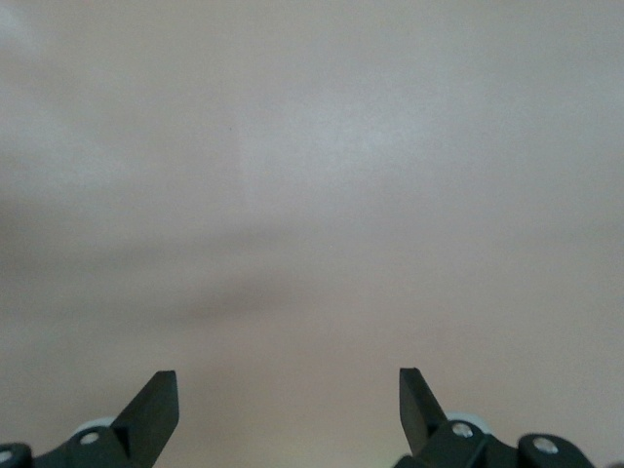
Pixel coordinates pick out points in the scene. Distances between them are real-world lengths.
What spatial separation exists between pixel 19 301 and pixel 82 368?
0.490 feet

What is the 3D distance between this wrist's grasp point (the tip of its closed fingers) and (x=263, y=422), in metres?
0.577

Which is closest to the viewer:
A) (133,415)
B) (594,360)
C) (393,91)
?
(133,415)

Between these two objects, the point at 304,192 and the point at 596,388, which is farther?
the point at 596,388

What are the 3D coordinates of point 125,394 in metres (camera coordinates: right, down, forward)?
(-0.326, 0.274, 0.645)

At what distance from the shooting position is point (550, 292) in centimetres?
65.8

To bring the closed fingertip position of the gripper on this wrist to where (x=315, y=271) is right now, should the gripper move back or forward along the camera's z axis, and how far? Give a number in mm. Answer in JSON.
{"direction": "forward", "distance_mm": 467}

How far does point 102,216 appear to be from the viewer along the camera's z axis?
59.7 centimetres

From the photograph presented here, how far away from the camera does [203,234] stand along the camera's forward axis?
24.05 inches

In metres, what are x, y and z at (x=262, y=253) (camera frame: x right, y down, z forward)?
(-0.085, 0.029, 0.621)

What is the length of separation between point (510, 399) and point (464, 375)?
0.336 ft

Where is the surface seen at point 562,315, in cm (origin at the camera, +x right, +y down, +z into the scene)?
(44.1, 14.2, 66.6)

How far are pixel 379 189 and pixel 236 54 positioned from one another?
1.001ft

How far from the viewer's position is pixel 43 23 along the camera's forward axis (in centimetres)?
54.8

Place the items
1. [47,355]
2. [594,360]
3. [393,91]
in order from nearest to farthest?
1. [393,91]
2. [47,355]
3. [594,360]

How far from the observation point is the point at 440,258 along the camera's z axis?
25.15 inches

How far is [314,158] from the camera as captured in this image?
602mm

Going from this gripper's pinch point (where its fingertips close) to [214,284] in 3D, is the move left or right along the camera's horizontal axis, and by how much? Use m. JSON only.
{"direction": "left", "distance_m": 0.156}

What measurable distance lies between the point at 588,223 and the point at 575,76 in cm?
24.5

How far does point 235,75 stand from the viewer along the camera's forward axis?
22.67 inches

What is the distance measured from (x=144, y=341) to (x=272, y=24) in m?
0.550

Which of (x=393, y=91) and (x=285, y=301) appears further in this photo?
(x=285, y=301)

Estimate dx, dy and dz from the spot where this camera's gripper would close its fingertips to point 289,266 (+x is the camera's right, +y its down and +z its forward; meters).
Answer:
(-0.031, -0.008, 0.464)

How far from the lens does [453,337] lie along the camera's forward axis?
2.174 ft

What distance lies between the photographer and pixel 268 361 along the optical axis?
0.650 meters

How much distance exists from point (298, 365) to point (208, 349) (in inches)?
6.20
